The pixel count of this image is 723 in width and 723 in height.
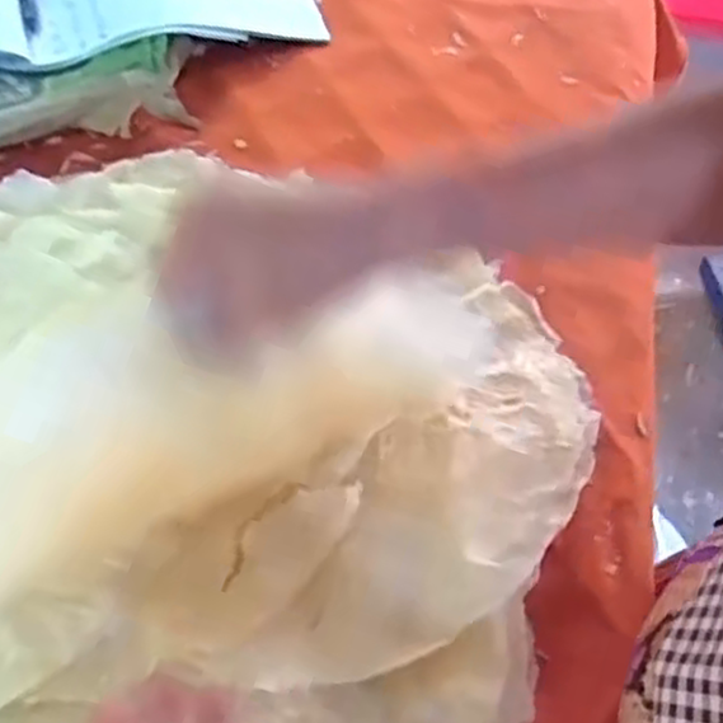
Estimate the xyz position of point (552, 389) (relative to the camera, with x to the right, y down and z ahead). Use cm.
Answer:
(13.9, 2.0, 64.0)

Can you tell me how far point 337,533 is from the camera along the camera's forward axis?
582 mm

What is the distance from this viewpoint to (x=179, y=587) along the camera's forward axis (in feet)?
1.88

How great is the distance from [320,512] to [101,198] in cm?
34.4

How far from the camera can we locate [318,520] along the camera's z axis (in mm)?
586

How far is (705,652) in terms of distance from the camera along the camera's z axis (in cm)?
29.7

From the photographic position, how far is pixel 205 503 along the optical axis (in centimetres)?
58.7

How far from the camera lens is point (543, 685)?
1.818 feet

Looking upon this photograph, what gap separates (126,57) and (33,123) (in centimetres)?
10.2

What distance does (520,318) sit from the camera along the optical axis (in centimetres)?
68.9

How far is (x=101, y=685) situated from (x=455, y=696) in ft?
0.67

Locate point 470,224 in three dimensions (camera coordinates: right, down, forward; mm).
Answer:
(51, -63, 411)

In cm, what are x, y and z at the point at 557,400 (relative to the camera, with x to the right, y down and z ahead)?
(14.1, 2.8, 63.1)

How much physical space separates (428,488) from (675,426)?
1.05 metres

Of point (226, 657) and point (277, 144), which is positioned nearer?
point (226, 657)

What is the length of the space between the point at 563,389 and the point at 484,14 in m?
0.49

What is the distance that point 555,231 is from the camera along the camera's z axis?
41.1cm

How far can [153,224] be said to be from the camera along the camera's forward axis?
2.407ft

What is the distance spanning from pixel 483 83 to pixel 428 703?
588 mm
